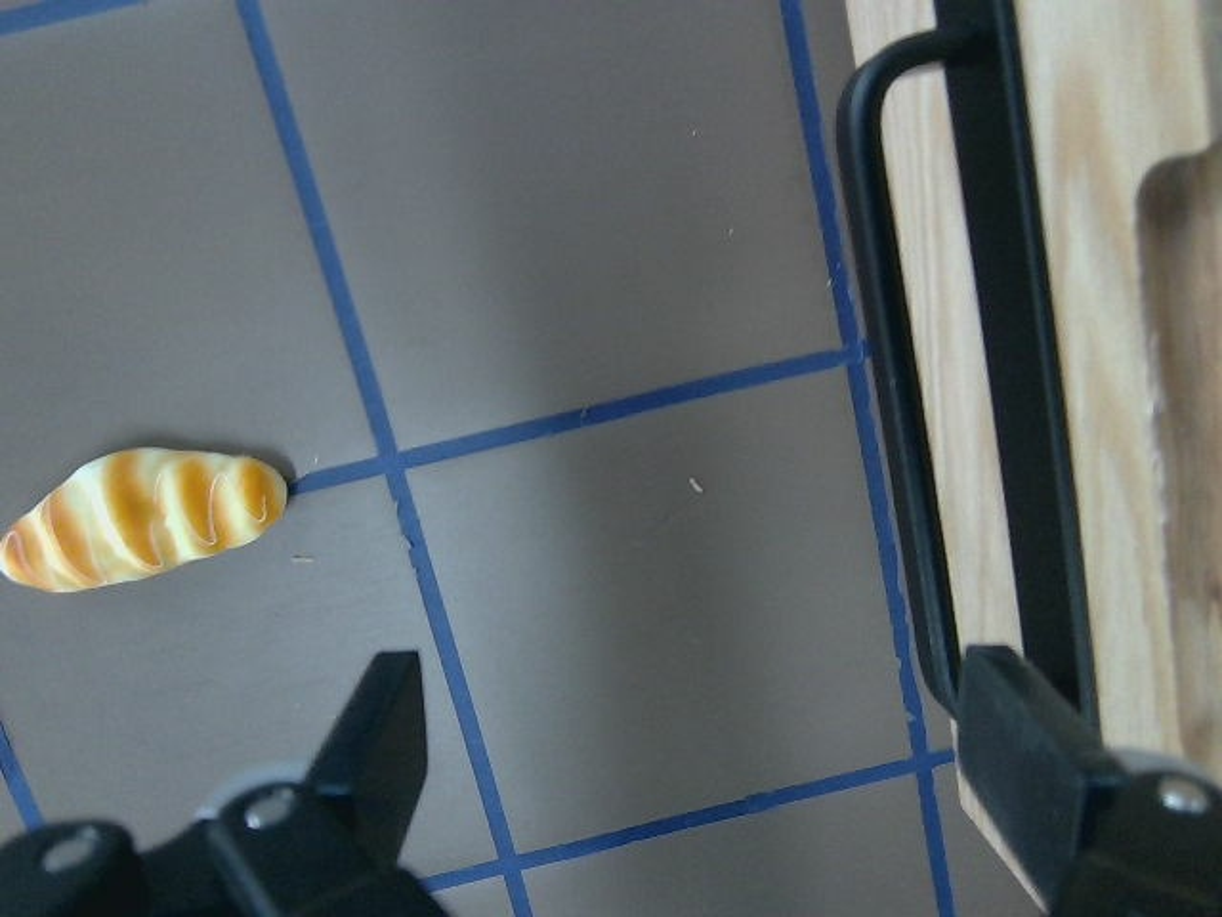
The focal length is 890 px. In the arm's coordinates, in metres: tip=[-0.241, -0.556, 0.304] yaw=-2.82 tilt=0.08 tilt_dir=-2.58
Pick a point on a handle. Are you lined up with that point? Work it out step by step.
Handle: pixel (974, 42)
Going straight down, the gripper lands at: (614, 422)
Offset right in the image ≈ 0.081 m
Offset up in the image ≈ 0.125 m
Image right, in the arm's axes = (cos(yaw), sin(yaw)) = (cos(-2.82), sin(-2.82)) = (-0.949, -0.316)
Image up, in the arm's axes = (-sin(yaw), cos(yaw)) = (0.316, -0.949)
Move = offset right × image right + offset up × image up = 0.081 × (-0.949, -0.316) + 0.125 × (0.316, -0.949) = (-0.037, -0.144) m
New position = tip + move = (-0.241, -0.556) + (-0.037, -0.144) = (-0.278, -0.700) m
Length of the move = √((-0.037)² + (-0.144)²) = 0.149 m
Lined up (within 0.02 m)? 0.149 ≥ 0.02, so no
